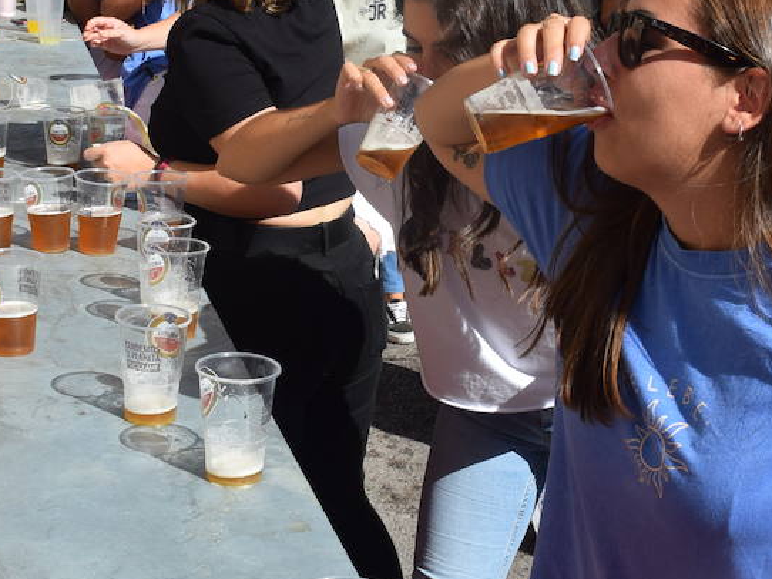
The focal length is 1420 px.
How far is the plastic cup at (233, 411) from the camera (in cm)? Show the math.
Endpoints: (238, 352), (238, 486)
Actual size ~ 18.4 cm
Apparent size = 486 - 352 = 134 px
Distance = focal length * actual size / apparent size = 1420 * 18.4 / 134 = 195.0 cm
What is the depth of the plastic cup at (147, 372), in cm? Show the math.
Endpoints: (152, 305), (152, 425)
Actual size ~ 17.9 cm
Apparent size = 425 - 305 = 120 px
Distance = focal length * actual size / apparent size = 1420 * 17.9 / 120 = 211.8 cm
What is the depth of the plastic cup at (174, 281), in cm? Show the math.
Endpoints: (188, 236), (188, 338)
Actual size ~ 19.6 cm
Apparent size = 338 - 236 = 102 px
Distance = focal length * actual size / apparent size = 1420 * 19.6 / 102 = 272.9 cm
